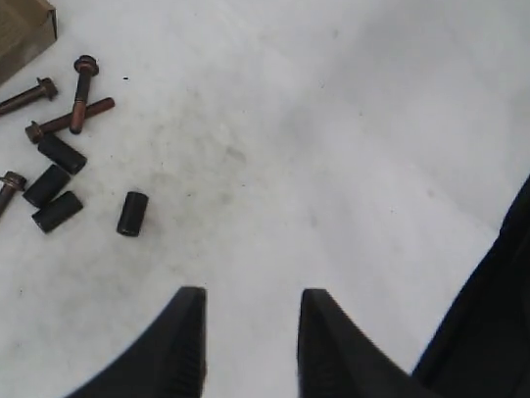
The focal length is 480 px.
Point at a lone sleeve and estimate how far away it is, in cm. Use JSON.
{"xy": [131, 215], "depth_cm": 37.8}
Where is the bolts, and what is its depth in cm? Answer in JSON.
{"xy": [12, 105], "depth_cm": 38.6}
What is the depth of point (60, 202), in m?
0.368
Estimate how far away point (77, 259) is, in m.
0.374
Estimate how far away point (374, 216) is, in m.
0.451
